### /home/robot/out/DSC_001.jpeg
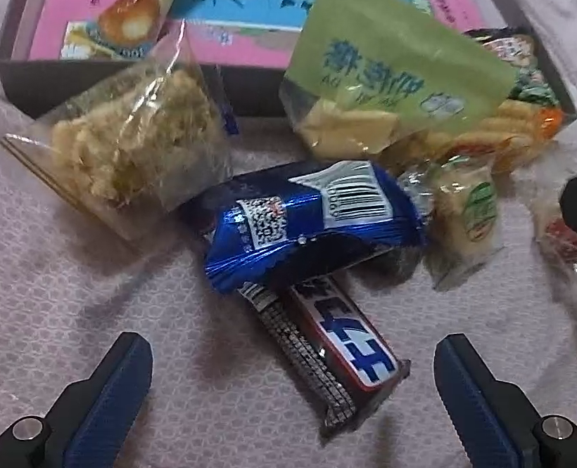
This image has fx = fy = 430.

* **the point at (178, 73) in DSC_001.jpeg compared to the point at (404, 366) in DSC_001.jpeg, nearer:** The point at (178, 73) in DSC_001.jpeg
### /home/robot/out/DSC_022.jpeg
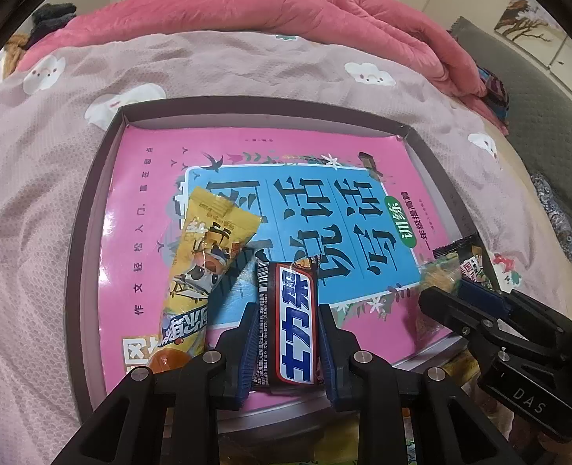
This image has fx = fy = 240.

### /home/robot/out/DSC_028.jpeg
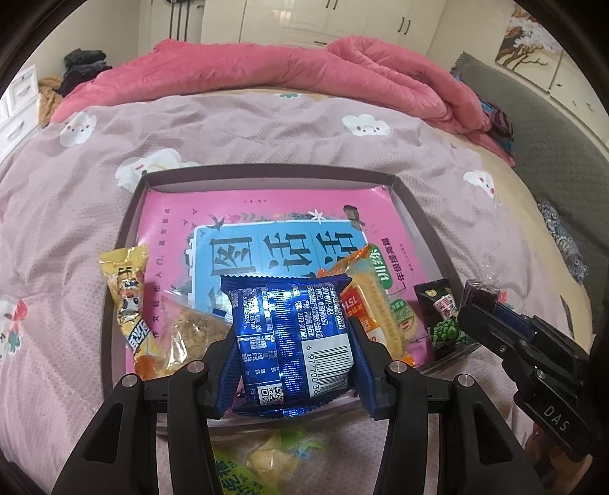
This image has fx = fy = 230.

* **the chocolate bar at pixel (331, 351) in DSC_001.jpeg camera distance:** 0.13m
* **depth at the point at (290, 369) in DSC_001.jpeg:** 0.14m
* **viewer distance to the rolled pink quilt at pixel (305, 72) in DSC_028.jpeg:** 0.49m
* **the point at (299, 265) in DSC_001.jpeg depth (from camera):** 0.11m
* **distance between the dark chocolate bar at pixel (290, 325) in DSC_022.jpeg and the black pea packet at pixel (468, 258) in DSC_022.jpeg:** 0.16m
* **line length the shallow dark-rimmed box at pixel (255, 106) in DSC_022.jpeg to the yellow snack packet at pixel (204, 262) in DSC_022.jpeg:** 0.15m
